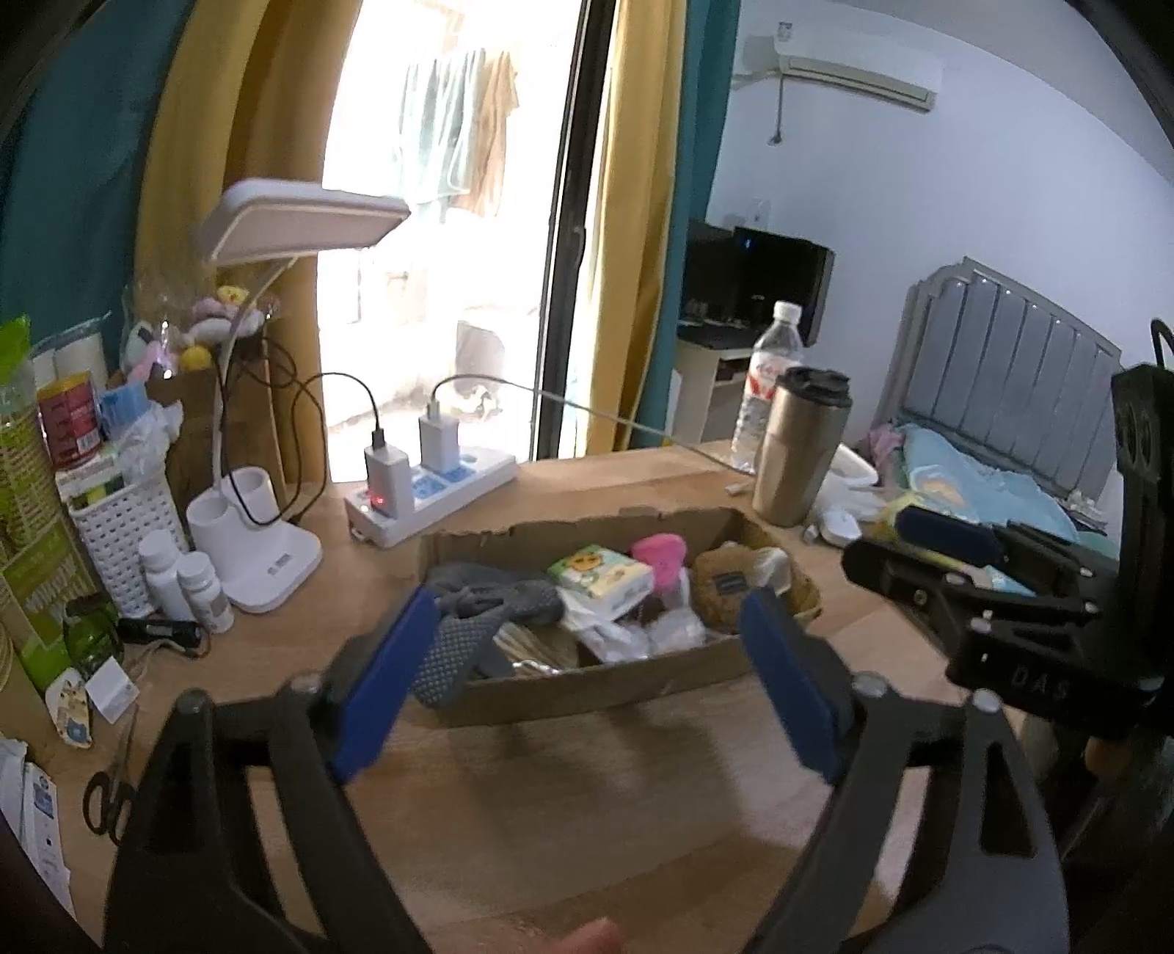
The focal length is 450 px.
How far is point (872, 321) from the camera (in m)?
1.719
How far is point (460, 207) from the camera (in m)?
1.383
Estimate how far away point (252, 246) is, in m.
0.146
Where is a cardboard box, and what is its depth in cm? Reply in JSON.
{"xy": [527, 544], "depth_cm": 32.6}
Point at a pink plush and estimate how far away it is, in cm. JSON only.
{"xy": [662, 551], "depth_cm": 31.2}
